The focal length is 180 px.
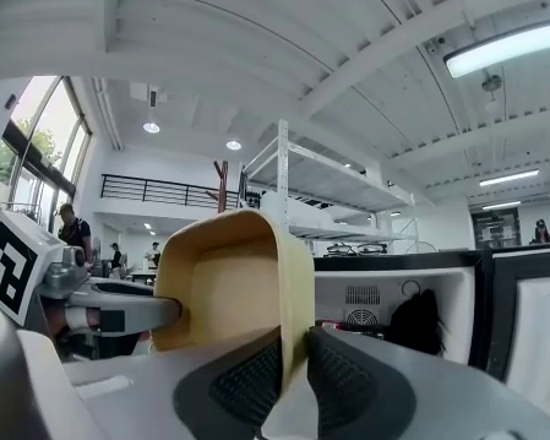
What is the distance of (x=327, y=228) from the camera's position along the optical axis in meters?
1.03

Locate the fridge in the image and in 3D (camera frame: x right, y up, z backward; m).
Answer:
(404, 286), at (0.308, -0.156, -0.356)

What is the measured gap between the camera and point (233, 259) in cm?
15.8

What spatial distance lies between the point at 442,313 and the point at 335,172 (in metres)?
1.15

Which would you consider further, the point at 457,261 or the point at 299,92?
the point at 299,92

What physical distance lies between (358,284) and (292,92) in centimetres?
202.0

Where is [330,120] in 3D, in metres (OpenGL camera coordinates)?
(0.640, 1.232, -2.073)

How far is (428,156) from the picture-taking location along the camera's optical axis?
2.29 metres

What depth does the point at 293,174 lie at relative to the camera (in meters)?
1.35

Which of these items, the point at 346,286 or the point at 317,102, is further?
the point at 317,102

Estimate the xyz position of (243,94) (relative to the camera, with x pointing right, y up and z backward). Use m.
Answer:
(-0.322, 1.161, -1.580)

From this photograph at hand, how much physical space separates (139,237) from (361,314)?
7.04 metres

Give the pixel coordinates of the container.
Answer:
[235, 286]

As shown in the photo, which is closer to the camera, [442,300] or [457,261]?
[457,261]

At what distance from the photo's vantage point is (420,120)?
1758 mm

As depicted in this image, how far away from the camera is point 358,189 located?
153.8 cm

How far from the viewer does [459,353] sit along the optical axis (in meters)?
0.14

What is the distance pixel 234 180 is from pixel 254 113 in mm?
4854

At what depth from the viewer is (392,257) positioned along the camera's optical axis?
223mm
